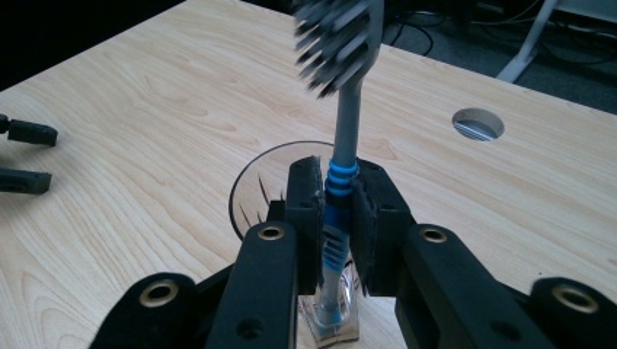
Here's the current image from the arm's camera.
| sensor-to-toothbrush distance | 3.3in |
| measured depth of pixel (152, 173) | 12.6in |
